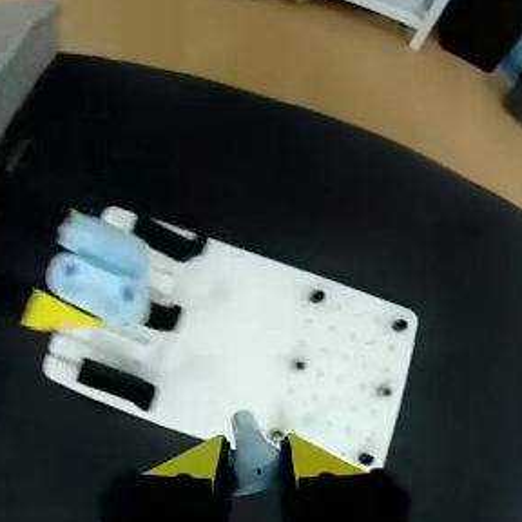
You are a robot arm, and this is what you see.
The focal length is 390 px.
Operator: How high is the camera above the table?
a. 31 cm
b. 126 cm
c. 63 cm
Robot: a.
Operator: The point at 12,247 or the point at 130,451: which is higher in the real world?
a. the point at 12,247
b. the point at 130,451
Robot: a.
